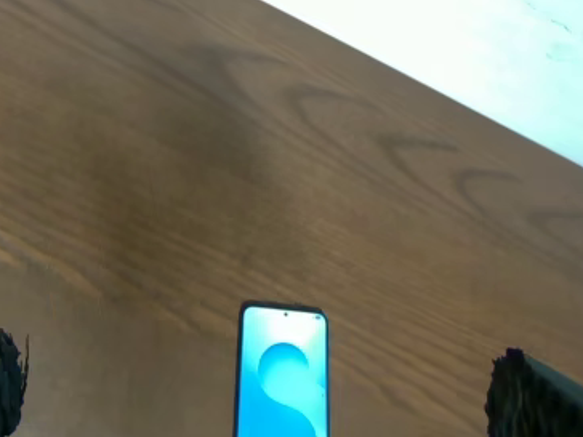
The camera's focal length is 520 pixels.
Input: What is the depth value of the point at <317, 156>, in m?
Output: about 0.507 m
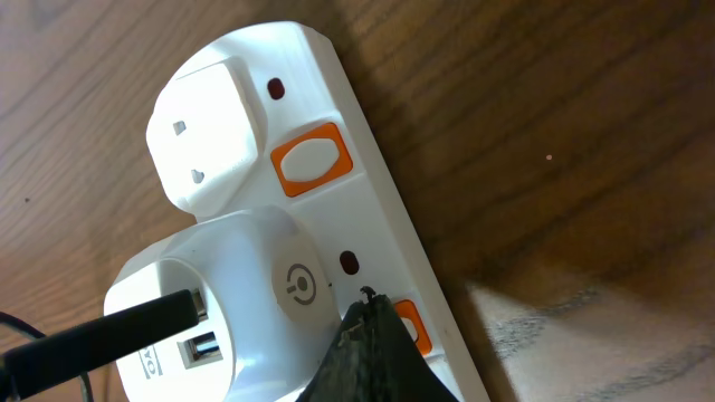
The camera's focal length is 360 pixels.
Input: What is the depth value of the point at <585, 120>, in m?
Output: about 0.091 m
